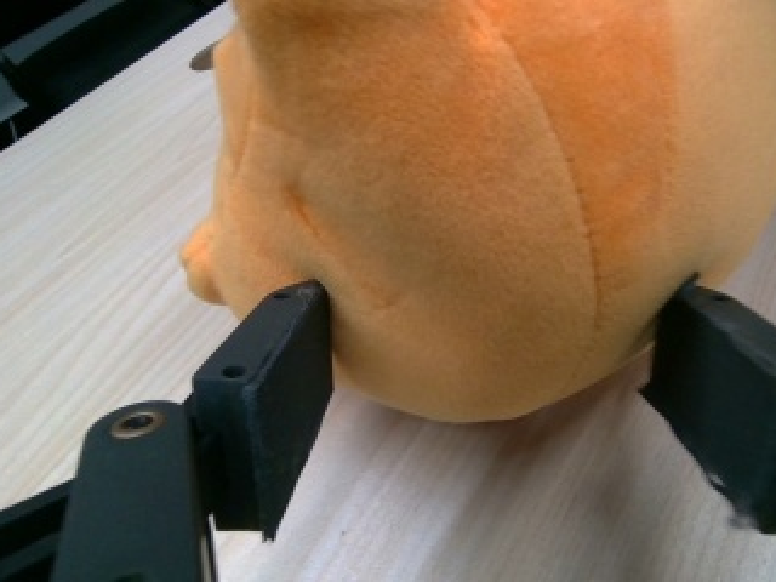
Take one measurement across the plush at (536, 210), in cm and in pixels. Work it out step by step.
Physical span ~ 10.5 cm
Endpoints: (212, 210), (772, 210)
Span in pixels = 772 - 212 = 560 px
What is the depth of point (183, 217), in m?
0.238
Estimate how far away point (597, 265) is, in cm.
7.7
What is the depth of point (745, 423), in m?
0.071
